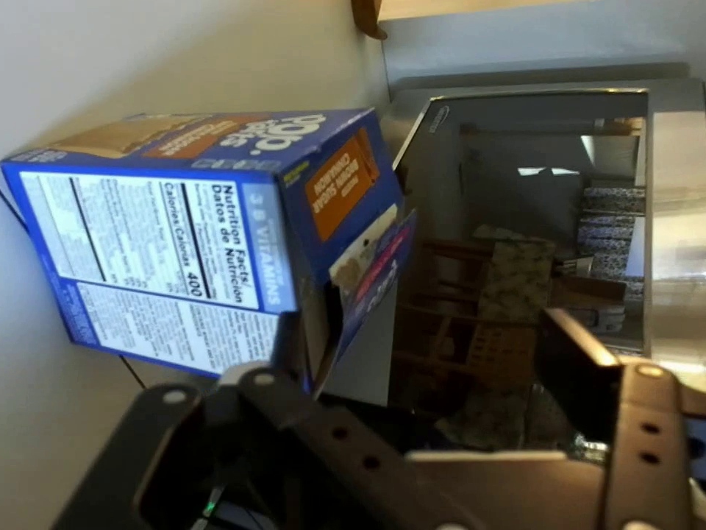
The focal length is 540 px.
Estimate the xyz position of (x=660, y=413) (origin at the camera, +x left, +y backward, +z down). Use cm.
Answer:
(-5.6, -10.2, 2.7)

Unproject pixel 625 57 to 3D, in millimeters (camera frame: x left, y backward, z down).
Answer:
(-246, -505, -188)

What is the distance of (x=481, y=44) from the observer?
539 mm

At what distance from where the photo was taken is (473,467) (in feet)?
0.31

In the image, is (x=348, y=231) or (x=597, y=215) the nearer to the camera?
(x=348, y=231)

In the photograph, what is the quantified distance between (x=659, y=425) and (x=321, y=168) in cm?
12.6

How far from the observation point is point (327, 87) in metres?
0.48

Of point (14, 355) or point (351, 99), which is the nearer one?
point (14, 355)

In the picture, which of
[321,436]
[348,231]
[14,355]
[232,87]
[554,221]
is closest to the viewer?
[321,436]

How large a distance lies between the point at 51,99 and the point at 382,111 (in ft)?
1.34

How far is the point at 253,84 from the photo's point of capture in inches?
14.94

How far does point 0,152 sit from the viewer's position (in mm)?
222

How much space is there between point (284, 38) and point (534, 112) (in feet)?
0.76

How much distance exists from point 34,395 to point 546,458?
0.791 feet

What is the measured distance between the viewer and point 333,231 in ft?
0.65

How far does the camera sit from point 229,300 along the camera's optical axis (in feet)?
0.65

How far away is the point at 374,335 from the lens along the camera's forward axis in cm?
35.3

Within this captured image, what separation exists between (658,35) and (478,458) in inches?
20.17

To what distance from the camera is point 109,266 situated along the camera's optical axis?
0.22m

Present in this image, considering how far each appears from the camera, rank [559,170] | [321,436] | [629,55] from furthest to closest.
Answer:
1. [629,55]
2. [559,170]
3. [321,436]

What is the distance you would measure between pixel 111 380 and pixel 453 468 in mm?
249

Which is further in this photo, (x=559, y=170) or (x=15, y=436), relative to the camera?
(x=559, y=170)

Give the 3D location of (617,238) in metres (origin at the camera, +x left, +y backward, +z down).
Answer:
(-0.169, -0.356, -0.017)
